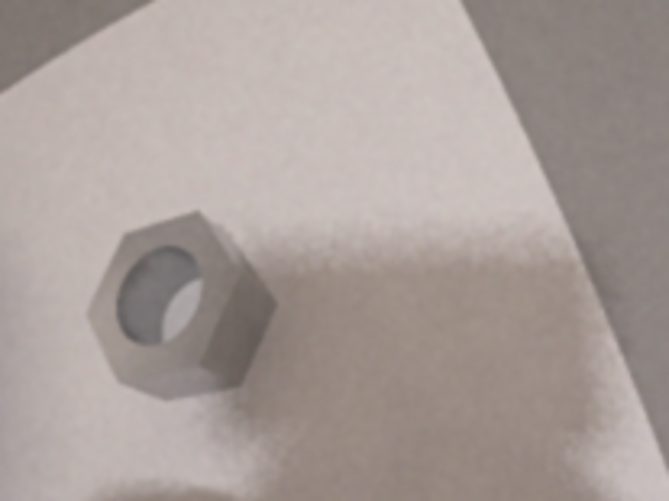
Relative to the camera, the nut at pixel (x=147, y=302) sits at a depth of 14.3 centimeters.
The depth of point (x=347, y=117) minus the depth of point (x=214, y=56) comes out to -2.5 centimeters.
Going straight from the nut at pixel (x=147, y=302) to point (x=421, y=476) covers 6.8 centimeters.
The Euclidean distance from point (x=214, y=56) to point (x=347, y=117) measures 4.9 centimeters.
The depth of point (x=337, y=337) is 13.2 centimeters.
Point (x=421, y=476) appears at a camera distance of 11.5 centimeters.
